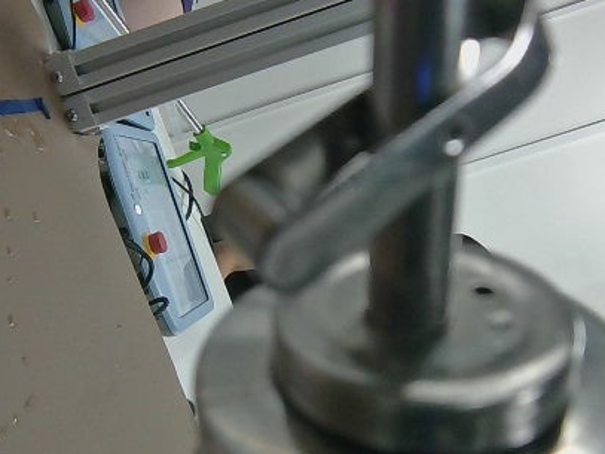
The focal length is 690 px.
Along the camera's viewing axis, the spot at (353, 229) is 123 mm out.
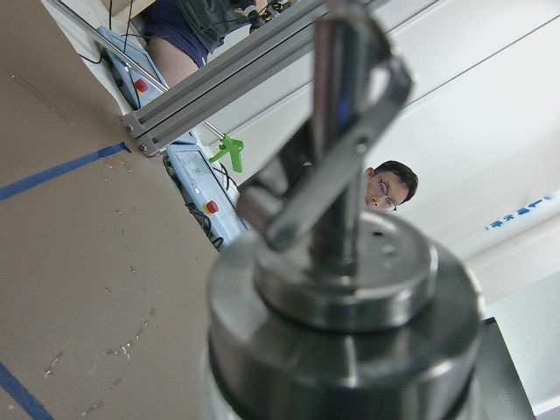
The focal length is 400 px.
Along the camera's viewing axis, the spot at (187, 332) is 465 mm out.
